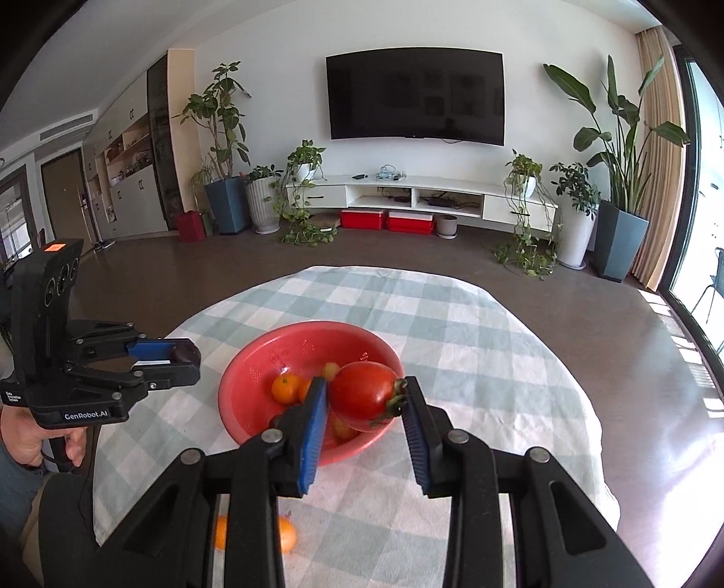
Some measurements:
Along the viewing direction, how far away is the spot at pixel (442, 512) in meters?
It's roughly 0.20 m from the lens.

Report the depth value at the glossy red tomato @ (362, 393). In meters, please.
Its depth is about 0.11 m.

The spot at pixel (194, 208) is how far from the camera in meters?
Maybe 2.51 m.

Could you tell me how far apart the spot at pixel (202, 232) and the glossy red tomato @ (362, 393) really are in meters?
About 2.95 m.

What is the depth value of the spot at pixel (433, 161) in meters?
That's 1.87 m.

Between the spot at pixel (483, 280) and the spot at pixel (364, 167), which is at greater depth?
The farther one is the spot at pixel (364, 167).

